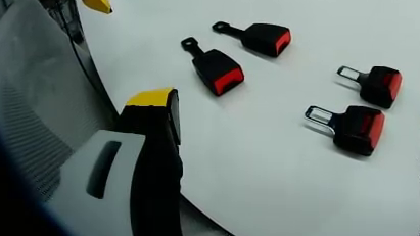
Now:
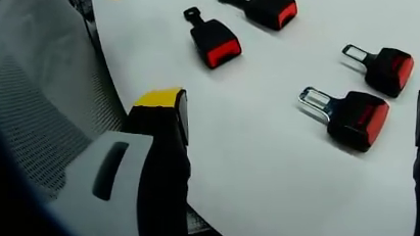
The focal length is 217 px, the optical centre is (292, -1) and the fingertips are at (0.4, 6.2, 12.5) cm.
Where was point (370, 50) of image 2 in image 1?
[362, 70]
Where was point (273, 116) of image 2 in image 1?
[282, 134]
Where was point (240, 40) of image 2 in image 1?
[243, 68]
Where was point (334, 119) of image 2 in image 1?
[338, 131]
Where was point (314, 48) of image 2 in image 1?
[310, 71]
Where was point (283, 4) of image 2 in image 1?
[278, 33]
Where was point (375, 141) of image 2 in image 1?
[376, 147]
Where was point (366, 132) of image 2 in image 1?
[369, 138]
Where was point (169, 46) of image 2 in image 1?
[169, 71]
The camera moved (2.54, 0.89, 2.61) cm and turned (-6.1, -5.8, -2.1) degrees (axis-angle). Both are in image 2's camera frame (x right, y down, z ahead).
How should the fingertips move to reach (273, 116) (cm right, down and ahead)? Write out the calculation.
Match in image 1: (282, 134)
Lens distortion: noticeable, but triangulation still works here
With the camera's turn undone = (282, 134) rotated by (6.1, 5.8, 2.1) degrees = (300, 104)
Disparity in x = 300 - 273 = 27 px
Pixels from centre = 300 - 292 = 8 px
Depth = (focal length * move right - pixels from centre * move ahead) / disparity = (217 * 2.54 - 8 * 2.61) / 27 = (551.18 - 20.88) / 27 = 530.3 / 27 = 19.6 cm
Right of the camera ~ -1.9 cm
Down from the camera ~ 11.9 cm
Offset = (right, down, depth) - fingertips = (-1.9, 11.9, 19.6) - (0.4, 6.2, 12.5) = (-2.3, 5.7, 7.1) cm
Between the fingers? no
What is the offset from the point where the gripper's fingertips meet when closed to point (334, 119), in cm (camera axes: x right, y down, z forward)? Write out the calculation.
Match in image 1: (338, 131)
Lens distortion: too large to triangulate
Estimated depth ~ 17.4 cm
Right of the camera ~ 3.8 cm
Down from the camera ~ 11.0 cm
Offset = (right, down, depth) - fingertips = (3.8, 11.0, 17.4) - (0.4, 6.2, 12.5) = (3.4, 4.8, 4.9) cm
Between the fingers? no
